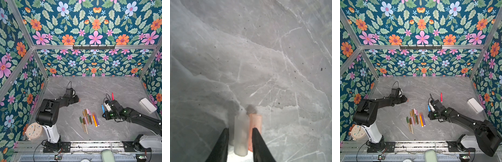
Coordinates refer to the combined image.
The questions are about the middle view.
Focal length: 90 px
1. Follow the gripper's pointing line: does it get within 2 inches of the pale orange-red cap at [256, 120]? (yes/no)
yes
